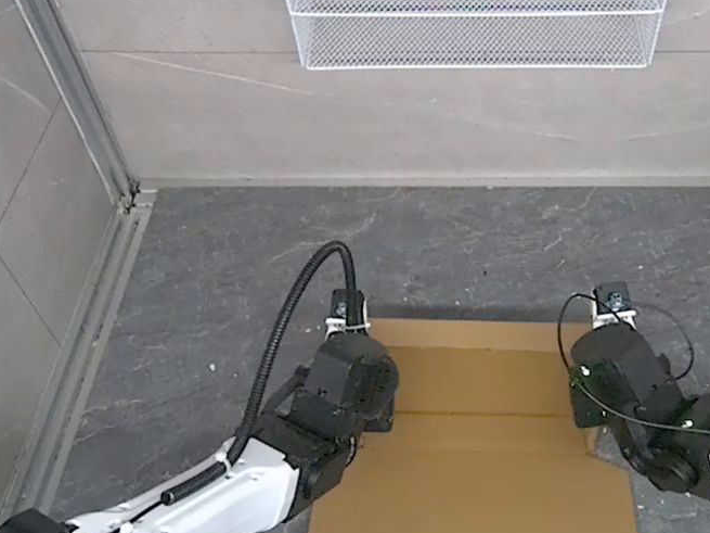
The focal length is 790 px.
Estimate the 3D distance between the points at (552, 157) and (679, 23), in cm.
27.9
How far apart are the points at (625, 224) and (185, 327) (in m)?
0.65
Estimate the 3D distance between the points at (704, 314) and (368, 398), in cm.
56.2
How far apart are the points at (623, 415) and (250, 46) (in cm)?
71.8
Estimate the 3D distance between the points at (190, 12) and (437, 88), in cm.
34.6
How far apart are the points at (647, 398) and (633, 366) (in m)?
0.03
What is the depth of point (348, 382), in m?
0.68
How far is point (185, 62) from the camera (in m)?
1.10
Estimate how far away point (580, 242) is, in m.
1.17
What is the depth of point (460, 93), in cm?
115.2
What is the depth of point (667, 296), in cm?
110.1
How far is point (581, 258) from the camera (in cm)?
114.3
